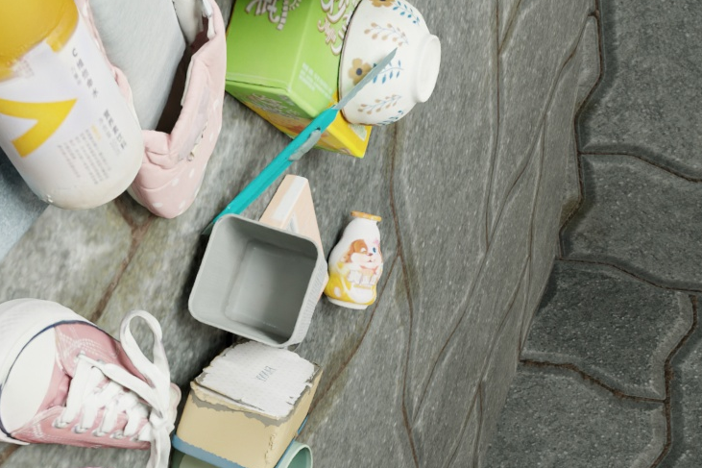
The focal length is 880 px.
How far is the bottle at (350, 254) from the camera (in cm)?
101.3
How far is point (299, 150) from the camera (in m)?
0.709
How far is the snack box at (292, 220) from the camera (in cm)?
88.5
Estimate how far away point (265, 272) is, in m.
0.700
